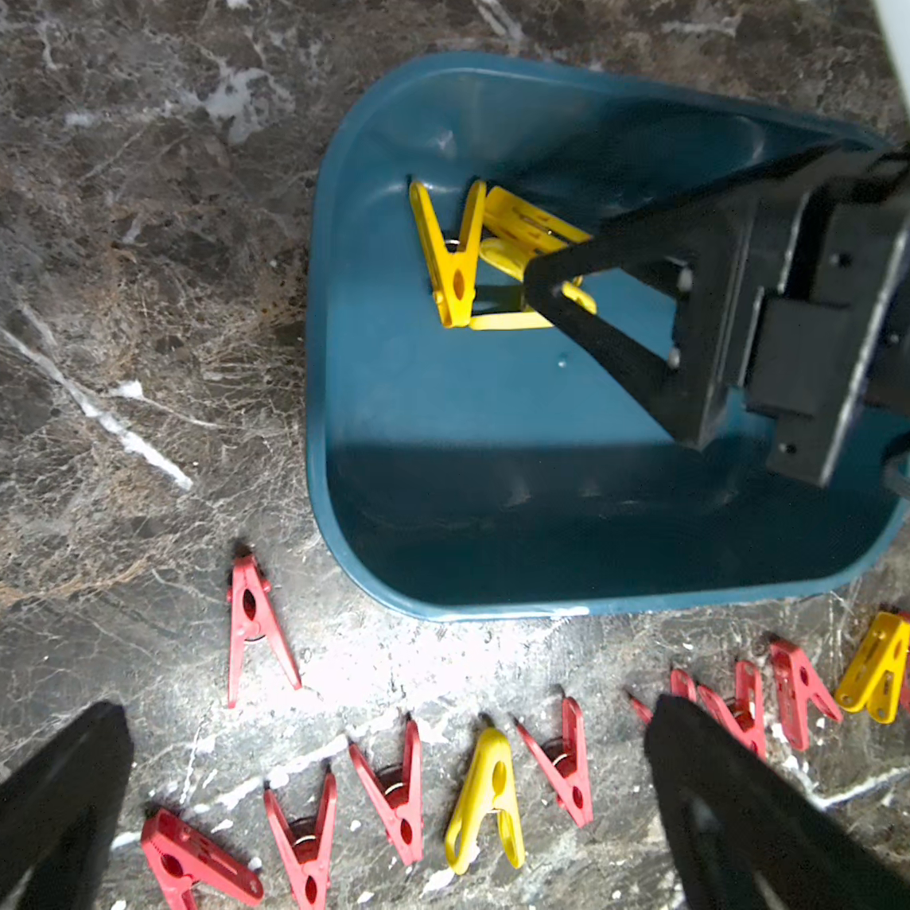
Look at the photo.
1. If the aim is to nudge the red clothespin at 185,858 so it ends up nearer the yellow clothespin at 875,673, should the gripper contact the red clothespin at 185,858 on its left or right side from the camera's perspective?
left
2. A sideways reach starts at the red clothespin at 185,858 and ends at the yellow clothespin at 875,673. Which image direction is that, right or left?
right
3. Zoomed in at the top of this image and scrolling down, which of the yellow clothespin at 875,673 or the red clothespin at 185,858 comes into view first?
the yellow clothespin
